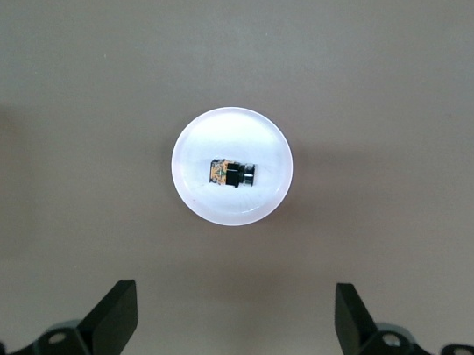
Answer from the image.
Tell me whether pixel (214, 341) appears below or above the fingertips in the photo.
below
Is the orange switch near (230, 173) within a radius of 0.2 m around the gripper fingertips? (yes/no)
no
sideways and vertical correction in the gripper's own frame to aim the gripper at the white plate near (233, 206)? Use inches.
1.2 in to the left; 1.8 in down
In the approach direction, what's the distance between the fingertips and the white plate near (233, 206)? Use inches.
15.0 in
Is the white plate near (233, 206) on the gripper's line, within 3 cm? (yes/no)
no
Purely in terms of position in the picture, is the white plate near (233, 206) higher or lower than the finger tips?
higher
